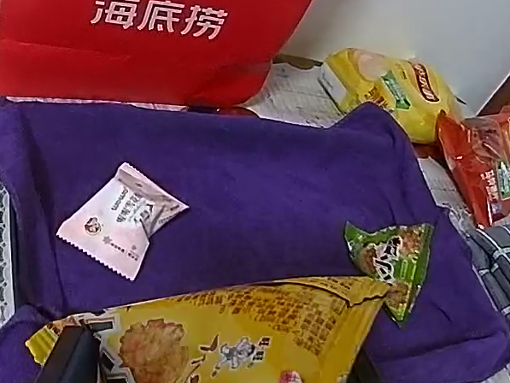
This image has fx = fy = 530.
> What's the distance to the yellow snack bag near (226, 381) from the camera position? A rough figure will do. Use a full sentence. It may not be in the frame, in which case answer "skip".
The image puts the yellow snack bag near (226, 381) at a depth of 4 inches.
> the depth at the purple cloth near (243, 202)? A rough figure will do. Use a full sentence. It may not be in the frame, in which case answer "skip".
The range from the camera to the purple cloth near (243, 202) is 15 inches.
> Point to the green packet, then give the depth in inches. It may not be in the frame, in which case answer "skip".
(393, 257), 14 inches
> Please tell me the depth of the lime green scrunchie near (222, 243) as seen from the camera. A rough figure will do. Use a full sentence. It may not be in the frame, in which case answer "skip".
skip
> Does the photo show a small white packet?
yes
